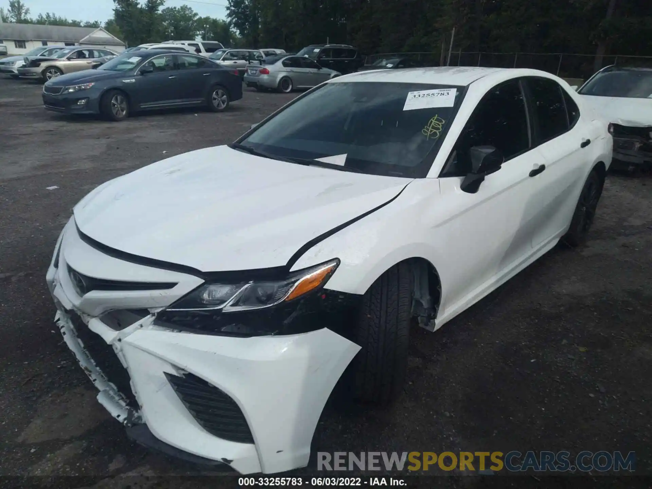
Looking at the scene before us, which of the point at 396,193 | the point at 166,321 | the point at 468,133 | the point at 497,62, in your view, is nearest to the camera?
the point at 166,321

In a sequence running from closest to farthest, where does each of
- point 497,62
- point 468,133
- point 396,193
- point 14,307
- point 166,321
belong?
point 166,321 < point 396,193 < point 468,133 < point 14,307 < point 497,62

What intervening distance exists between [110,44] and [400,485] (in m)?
85.5

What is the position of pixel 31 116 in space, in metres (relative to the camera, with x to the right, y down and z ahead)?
(-6.95, -3.03, 12.28)

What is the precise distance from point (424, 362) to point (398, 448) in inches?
28.9

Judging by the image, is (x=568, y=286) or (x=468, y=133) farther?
(x=568, y=286)

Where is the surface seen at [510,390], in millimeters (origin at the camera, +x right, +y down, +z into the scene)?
(1006, 794, 2830)

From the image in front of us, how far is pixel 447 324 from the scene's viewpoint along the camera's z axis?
3.46 meters

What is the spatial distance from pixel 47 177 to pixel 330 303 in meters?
6.18

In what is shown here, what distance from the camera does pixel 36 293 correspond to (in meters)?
3.72

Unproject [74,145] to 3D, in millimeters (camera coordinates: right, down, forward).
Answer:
(-4338, -1704, 8984)

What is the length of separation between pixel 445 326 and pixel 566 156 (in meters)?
1.60

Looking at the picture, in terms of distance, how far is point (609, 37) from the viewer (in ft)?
72.1

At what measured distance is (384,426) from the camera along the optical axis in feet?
8.31

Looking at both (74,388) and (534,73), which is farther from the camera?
(534,73)

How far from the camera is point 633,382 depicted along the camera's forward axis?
9.54ft

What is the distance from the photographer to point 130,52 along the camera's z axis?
13523mm

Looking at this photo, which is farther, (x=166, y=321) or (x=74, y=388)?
(x=74, y=388)

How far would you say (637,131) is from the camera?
22.9 ft

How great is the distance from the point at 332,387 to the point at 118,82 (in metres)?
11.3

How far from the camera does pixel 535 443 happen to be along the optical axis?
2.45m

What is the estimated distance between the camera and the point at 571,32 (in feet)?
84.6

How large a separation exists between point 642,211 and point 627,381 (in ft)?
12.2
